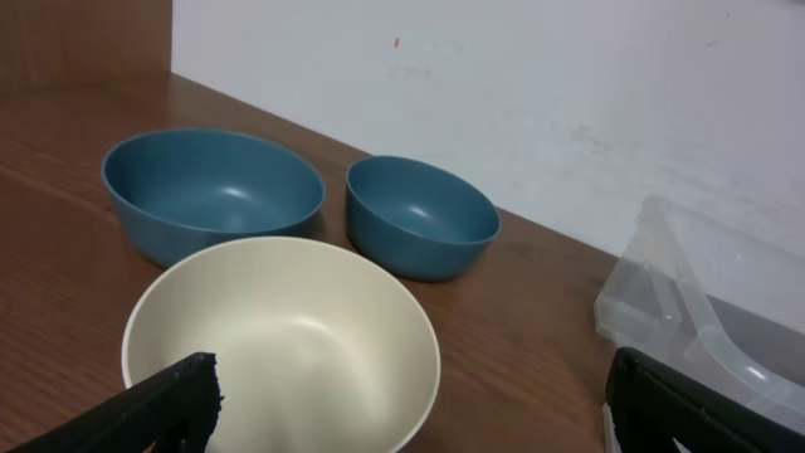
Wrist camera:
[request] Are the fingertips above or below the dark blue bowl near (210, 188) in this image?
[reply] below
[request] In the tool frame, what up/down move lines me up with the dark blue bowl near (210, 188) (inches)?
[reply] 2.8 down
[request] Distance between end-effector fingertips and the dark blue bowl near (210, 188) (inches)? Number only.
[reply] 14.5
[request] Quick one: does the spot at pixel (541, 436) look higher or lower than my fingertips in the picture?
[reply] lower
